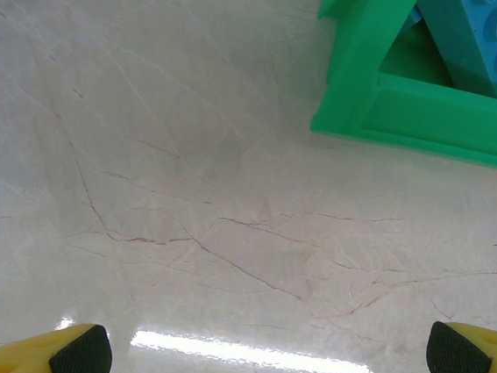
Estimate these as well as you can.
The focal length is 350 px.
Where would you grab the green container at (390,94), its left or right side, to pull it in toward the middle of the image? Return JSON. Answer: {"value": "left"}
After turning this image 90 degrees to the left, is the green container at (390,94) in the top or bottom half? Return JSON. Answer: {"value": "top"}
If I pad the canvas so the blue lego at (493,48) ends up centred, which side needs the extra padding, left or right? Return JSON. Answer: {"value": "right"}
